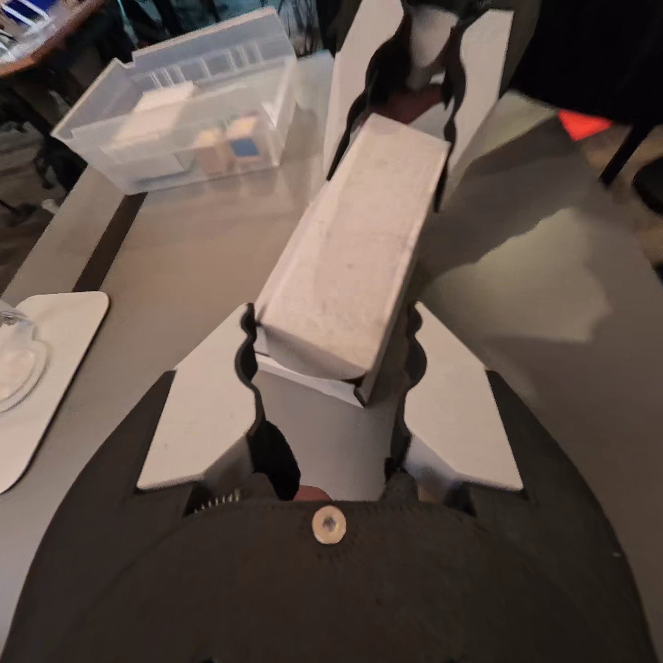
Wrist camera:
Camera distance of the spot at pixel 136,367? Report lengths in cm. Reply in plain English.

From the viewpoint of this photo, the spot at pixel 136,367 is 29.1 centimeters away.

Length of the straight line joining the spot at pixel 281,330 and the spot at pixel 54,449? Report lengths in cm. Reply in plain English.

The vector from the spot at pixel 281,330 to the spot at pixel 54,449 has a length of 31.0 centimeters.

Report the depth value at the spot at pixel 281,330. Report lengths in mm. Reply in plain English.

The spot at pixel 281,330 lies at roughly 121 millimeters from the camera.

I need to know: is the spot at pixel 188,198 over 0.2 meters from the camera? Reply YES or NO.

YES.

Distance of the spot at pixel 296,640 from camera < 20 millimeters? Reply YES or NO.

NO.

